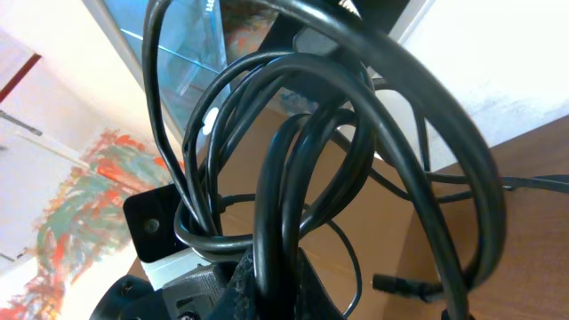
what is distance of pixel [36, 204] to the camera Answer: 250.4 centimetres
Give me the depth of pixel [440, 24]. Answer: 52.5 centimetres
Say how far pixel [394, 205] is from pixel [116, 216]. Answer: 249.1 centimetres
Estimate the camera's range to pixel [386, 100]. Answer: 78.9 centimetres
What distance separates pixel [116, 216] from the camera? Answer: 260.2 centimetres
How much depth separates pixel [394, 205] from pixel [81, 171]? Answer: 161.2 centimetres
the camera and pixel [256, 150] less than 60 centimetres apart? Answer: nope
Taking depth into account, what's the distance between pixel [256, 150] and pixel [36, 204]? Answer: 259.0 centimetres
